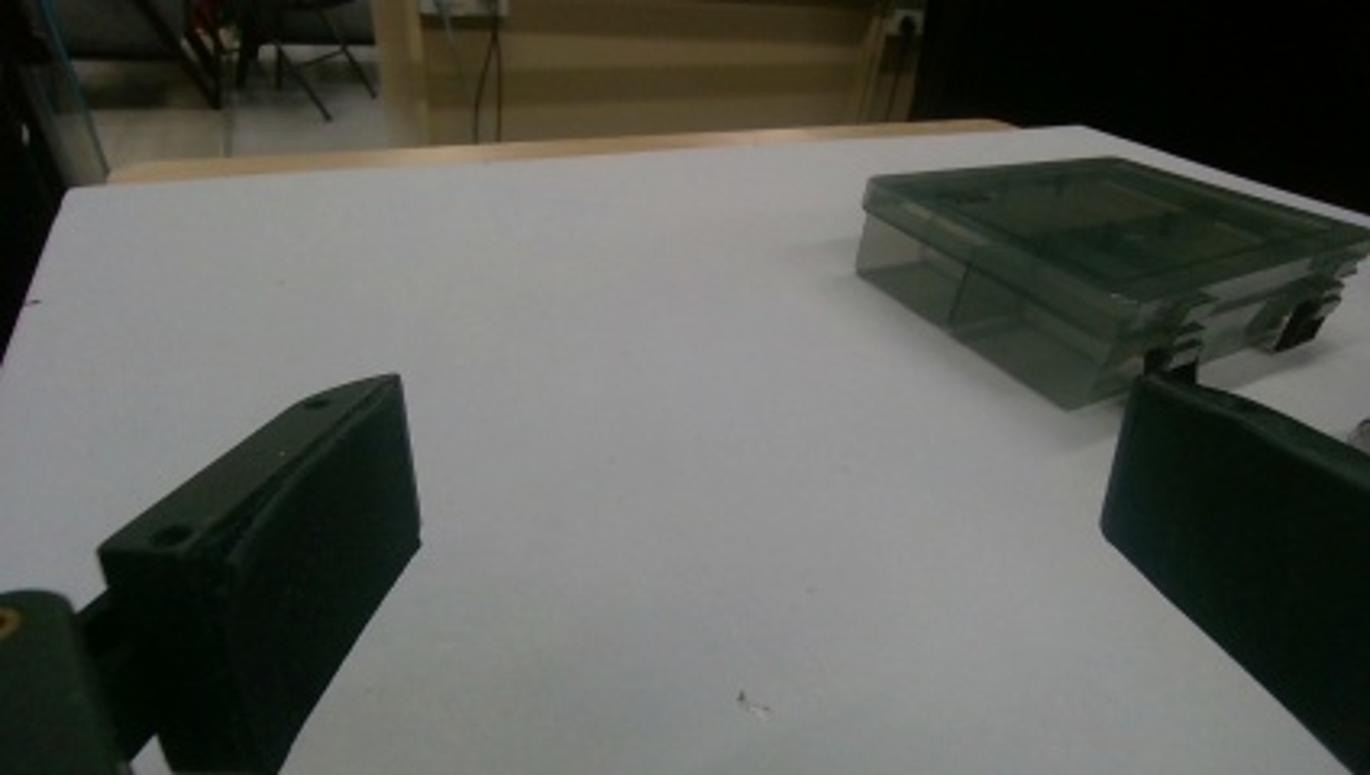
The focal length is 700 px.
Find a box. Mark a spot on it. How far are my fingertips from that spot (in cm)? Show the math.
Where the fingertips would meet: pixel (747, 400), depth ≈ 11.2 cm
Box: pixel (1096, 269), depth ≈ 26.0 cm
Forward = object depth - fingertip depth = 26.0 - 11.2 = 14.8 cm
Right of the fingertips ≈ 14.4 cm
Down from the fingertips ≈ -4.6 cm
Total distance = √(forward² + right² + down²) = √(14.8² + 14.4² + (-4.6)²) = 21.2 cm
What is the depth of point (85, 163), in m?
1.402
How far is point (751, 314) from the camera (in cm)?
30.1
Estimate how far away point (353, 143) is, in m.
2.467
